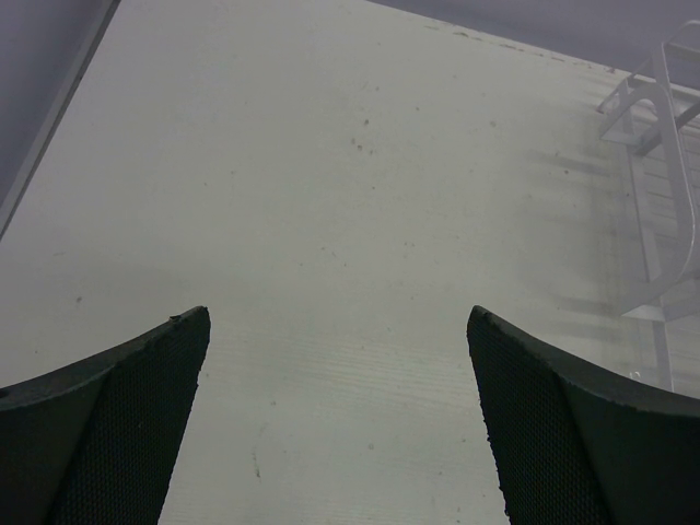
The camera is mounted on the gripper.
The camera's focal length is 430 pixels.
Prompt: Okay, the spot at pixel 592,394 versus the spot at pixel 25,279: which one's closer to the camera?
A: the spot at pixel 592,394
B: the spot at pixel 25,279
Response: A: the spot at pixel 592,394

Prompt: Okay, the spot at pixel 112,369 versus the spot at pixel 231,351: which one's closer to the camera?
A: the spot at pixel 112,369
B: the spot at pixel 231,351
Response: A: the spot at pixel 112,369

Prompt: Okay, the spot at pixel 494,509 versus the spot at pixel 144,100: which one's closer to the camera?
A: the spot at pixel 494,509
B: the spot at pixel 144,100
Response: A: the spot at pixel 494,509

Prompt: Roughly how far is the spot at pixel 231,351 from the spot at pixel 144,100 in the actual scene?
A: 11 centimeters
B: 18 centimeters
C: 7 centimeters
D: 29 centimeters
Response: D: 29 centimeters

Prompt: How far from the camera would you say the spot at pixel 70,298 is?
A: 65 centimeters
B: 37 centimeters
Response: B: 37 centimeters

